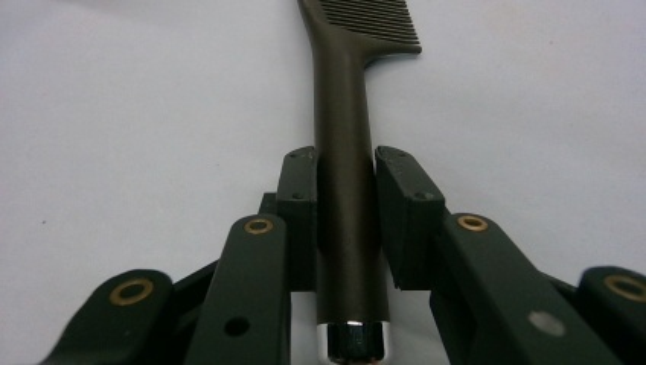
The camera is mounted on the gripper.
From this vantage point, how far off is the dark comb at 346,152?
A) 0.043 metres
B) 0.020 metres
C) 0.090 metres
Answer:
C) 0.090 metres
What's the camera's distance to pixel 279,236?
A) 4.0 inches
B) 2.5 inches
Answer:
B) 2.5 inches
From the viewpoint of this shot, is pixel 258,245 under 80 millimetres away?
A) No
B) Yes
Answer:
B) Yes
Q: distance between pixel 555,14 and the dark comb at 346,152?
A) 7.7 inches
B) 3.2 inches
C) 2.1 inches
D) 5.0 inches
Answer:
D) 5.0 inches
